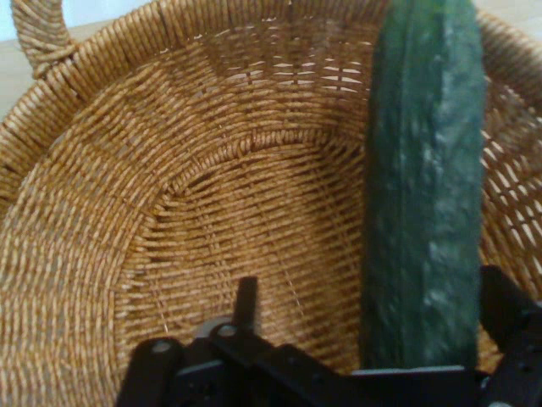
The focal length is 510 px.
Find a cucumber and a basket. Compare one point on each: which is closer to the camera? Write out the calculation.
Cucumber: at (420, 294), depth ≈ 15.8 cm
Basket: at (181, 147), depth ≈ 25.4 cm
Compare the depths: 15.8 < 25.4
Closer to the camera: cucumber
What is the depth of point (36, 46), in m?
0.195
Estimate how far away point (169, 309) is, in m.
0.243
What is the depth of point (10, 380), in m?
0.211
